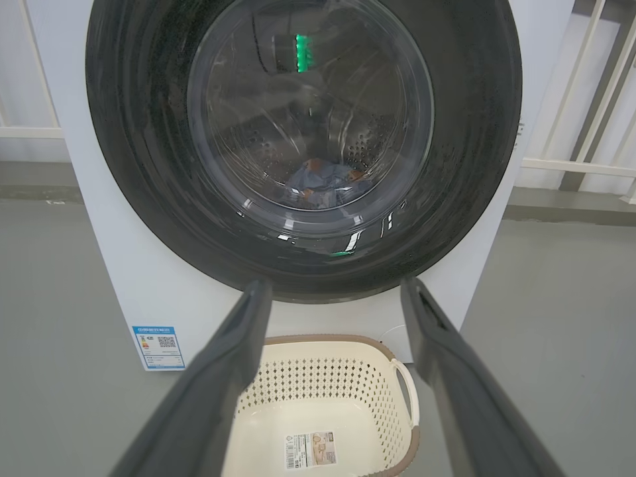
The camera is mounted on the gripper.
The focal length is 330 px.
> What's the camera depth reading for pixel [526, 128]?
0.381 m
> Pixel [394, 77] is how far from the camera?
0.354 m
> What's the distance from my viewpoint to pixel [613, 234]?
1.087 m
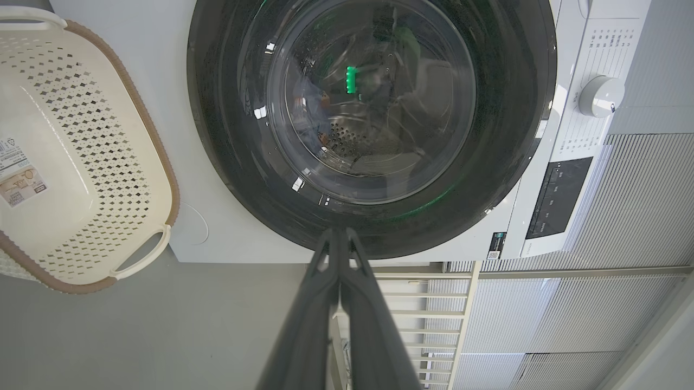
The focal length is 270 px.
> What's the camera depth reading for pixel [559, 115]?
0.329 m
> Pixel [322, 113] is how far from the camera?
0.392 m
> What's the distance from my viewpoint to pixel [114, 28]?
0.326 m
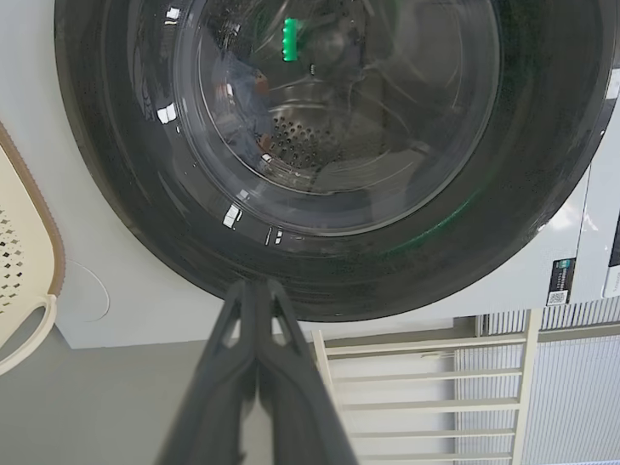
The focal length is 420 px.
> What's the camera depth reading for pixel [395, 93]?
0.383 m
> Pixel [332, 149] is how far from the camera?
0.414 m
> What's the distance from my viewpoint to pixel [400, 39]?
0.361 m
